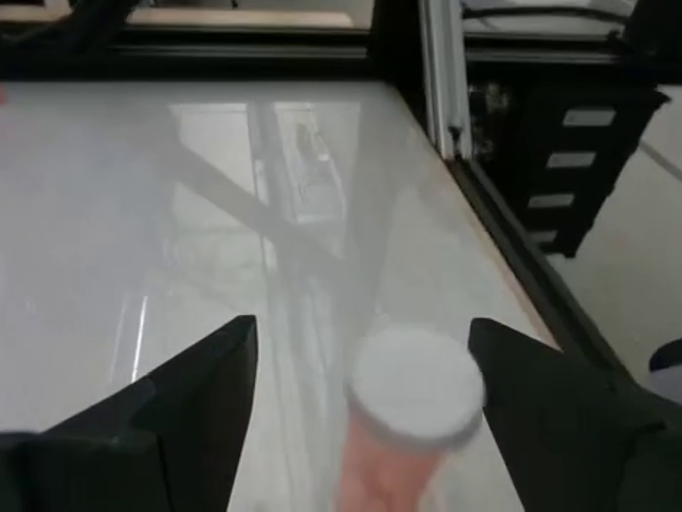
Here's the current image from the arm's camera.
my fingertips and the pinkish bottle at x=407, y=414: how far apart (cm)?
3 cm.

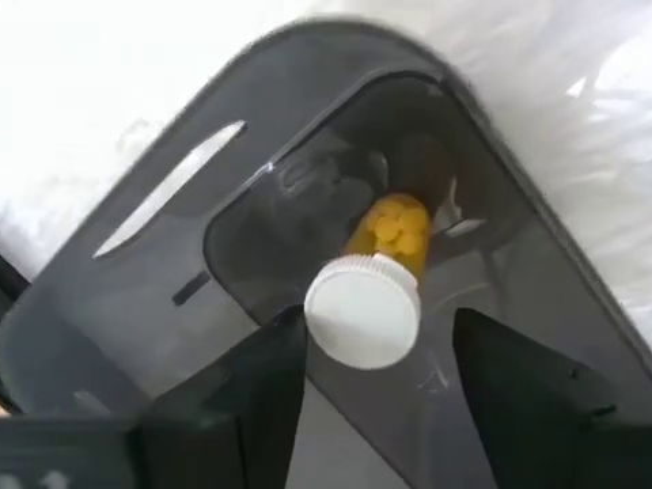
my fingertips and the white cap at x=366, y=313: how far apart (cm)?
1 cm.

